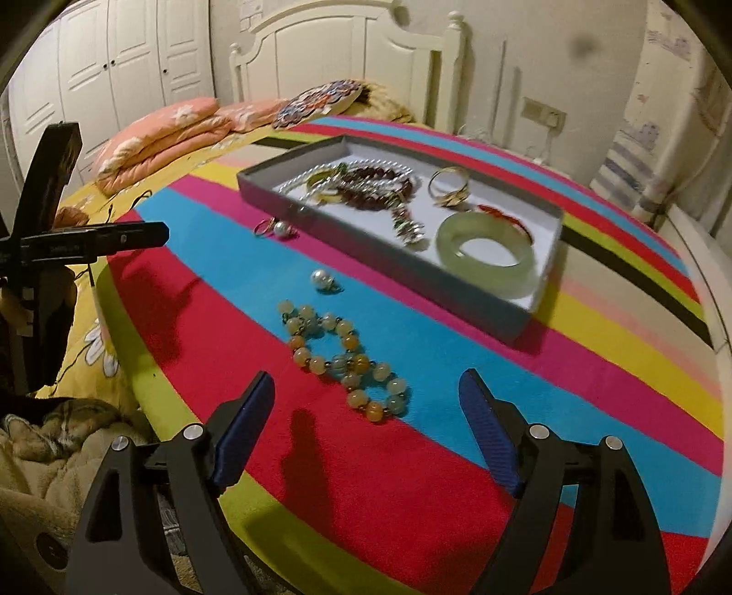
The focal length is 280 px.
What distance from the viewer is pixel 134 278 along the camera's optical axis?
0.194m

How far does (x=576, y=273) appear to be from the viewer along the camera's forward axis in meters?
0.205

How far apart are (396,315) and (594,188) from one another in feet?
2.800

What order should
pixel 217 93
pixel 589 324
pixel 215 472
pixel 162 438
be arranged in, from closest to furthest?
pixel 215 472 → pixel 162 438 → pixel 589 324 → pixel 217 93

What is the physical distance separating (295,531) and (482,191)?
1.053 ft

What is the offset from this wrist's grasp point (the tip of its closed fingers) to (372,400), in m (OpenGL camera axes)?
(0.001, -0.012, -0.004)

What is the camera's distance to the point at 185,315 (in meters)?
0.169

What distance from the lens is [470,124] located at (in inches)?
37.32

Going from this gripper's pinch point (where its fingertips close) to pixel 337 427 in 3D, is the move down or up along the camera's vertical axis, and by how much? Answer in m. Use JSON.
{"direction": "down", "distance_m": 0.024}

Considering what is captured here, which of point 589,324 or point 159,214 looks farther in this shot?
point 159,214

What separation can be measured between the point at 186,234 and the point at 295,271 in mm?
143

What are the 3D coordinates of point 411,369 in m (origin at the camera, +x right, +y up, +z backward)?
(0.023, -0.036, -0.148)

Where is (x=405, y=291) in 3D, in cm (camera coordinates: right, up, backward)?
(2.5, 0.7, -18.5)

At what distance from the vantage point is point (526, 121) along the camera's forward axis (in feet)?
2.617

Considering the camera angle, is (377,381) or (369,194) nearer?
(377,381)

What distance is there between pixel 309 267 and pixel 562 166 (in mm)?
1136

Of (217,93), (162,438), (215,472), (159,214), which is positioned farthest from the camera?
(217,93)

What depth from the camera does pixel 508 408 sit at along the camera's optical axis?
82 mm

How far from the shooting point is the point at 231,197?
28.1 cm

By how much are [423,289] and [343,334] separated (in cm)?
5.8

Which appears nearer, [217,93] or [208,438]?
[208,438]

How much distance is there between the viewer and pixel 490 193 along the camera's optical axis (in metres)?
0.263

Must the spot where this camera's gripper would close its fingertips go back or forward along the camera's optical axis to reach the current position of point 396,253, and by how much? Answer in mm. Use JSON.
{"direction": "forward", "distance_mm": 43}

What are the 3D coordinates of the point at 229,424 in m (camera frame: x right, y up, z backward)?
(-0.042, -0.037, -0.073)

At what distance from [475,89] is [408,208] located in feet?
3.384

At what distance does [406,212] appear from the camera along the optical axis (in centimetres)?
22.5

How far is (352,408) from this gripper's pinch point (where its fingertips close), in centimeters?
1.8
